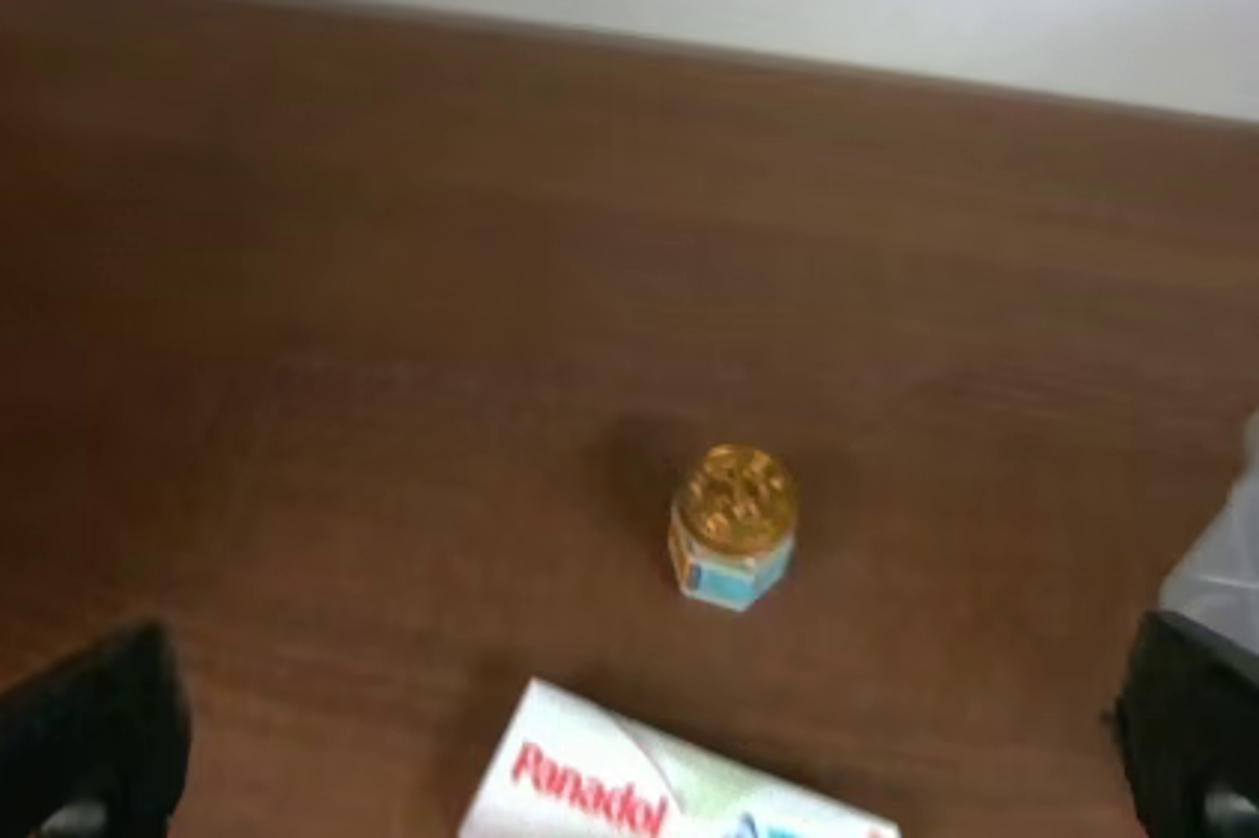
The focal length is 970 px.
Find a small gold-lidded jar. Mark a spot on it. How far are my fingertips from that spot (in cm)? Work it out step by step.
Where the fingertips would meet: at (652, 670), depth ≈ 9.5 cm
Small gold-lidded jar: at (735, 502), depth ≈ 33.1 cm
Ahead = object depth - fingertip depth = 33.1 - 9.5 = 23.6 cm
Right of the fingertips ≈ 2.6 cm
Down from the fingertips ≈ 2.6 cm
Straight-line distance = sqrt(ahead^2 + right^2 + down^2) = sqrt(23.6^2 + 2.6^2 + 2.6^2) = 23.9 cm
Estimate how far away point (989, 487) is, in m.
0.40
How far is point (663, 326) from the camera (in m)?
0.45
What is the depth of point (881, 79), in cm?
59.1
